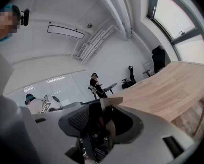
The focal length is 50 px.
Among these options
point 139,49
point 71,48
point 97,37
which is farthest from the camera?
point 71,48

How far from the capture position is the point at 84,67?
3.256 meters

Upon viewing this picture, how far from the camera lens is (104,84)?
308.6cm

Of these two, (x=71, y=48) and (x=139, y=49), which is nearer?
(x=139, y=49)

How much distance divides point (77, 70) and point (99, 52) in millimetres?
1625

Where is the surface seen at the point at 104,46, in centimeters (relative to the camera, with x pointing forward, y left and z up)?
(246.3, -11.7, 185.7)

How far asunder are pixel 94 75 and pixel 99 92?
2.247ft

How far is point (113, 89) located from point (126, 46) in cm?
223.7

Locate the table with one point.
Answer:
(167, 91)

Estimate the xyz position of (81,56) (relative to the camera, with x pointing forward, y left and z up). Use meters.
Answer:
(2.586, 1.112, 1.392)

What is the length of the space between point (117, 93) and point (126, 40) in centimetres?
230.0

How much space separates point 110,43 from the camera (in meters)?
2.241

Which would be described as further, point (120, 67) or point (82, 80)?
point (82, 80)

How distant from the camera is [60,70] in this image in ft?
6.939

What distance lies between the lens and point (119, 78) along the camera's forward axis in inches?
101.14

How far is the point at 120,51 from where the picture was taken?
2.177 metres

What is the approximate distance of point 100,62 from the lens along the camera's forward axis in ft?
9.218

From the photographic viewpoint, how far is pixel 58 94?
1.672 meters
